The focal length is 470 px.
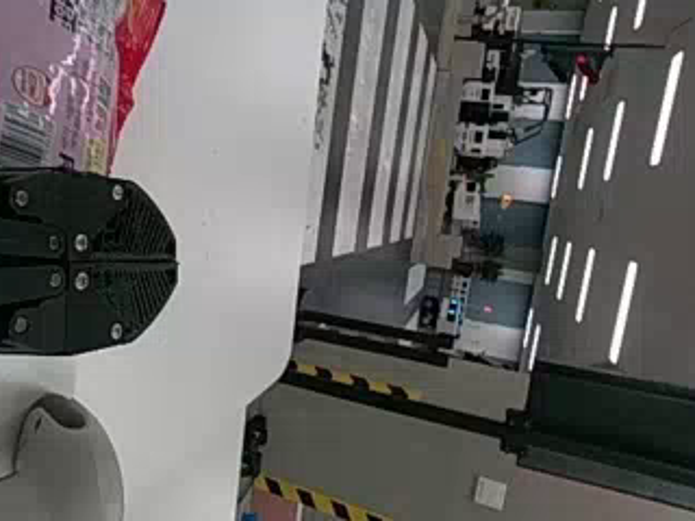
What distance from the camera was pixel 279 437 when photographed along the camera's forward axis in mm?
2427

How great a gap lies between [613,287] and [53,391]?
24.132 feet

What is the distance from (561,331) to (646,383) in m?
8.78

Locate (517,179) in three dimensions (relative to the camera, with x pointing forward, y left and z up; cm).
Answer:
(1468.7, -518.5, 250.0)

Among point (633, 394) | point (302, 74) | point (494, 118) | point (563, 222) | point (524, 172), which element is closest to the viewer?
point (302, 74)

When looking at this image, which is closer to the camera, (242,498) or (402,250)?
(242,498)

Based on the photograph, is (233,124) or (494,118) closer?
(233,124)

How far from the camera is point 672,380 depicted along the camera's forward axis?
4.26m

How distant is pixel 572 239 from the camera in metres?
10.20

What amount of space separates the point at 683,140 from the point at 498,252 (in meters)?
9.87

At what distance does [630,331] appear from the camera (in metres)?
5.53

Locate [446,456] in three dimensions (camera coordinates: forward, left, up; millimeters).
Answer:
(2208, -453, -910)

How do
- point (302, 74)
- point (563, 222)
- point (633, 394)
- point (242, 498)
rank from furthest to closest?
point (563, 222) > point (242, 498) > point (633, 394) > point (302, 74)

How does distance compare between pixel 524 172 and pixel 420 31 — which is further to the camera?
pixel 524 172

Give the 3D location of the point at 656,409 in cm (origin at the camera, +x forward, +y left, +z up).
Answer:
(136.5, -86.6, -41.8)

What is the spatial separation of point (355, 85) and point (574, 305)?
23.714 feet

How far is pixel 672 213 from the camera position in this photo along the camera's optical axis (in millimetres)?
4931

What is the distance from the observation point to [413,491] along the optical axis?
2247 millimetres

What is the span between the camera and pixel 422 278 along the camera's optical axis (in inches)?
328.59

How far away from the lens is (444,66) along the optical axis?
6.28m

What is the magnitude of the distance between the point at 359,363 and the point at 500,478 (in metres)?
0.87

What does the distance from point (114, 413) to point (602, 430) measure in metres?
1.43

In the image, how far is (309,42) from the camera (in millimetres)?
522
